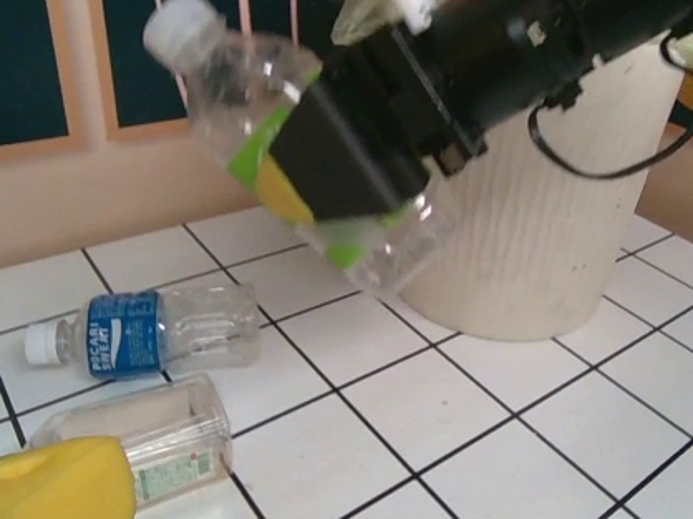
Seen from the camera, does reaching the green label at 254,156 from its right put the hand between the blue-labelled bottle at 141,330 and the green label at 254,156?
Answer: no
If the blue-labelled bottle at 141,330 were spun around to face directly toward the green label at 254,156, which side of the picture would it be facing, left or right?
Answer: right
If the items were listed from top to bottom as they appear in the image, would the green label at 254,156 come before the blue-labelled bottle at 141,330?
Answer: yes
